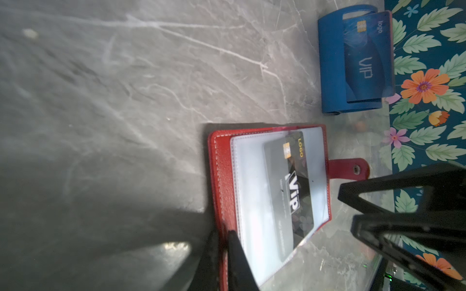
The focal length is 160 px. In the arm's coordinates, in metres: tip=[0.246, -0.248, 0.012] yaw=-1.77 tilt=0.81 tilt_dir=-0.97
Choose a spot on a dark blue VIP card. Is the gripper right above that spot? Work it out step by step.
Dark blue VIP card: pixel (366, 29)
Where the gripper would land: (216, 236)
Offset right in the image ~ 0.170 m
Offset up in the image ~ 0.179 m
Image right, in the arm's axes = (cos(yaw), sin(yaw)) = (cos(-1.77), sin(-1.77)) = (-0.198, -0.980)
Image up, in the arm's axes = (-sin(yaw), cos(yaw)) = (0.980, -0.198)
Move = offset right * image right + offset up * image up = 0.170 * (-0.198, -0.980) + 0.179 * (0.980, -0.198) = (0.142, -0.202) m
Goal = tip + move = (0.246, -0.248) + (0.142, -0.202) = (0.388, -0.450) m
Distance to move = sqrt(0.142**2 + (-0.202)**2) = 0.247 m
Lined up (within 0.02 m)? 0.247 >= 0.02, so no
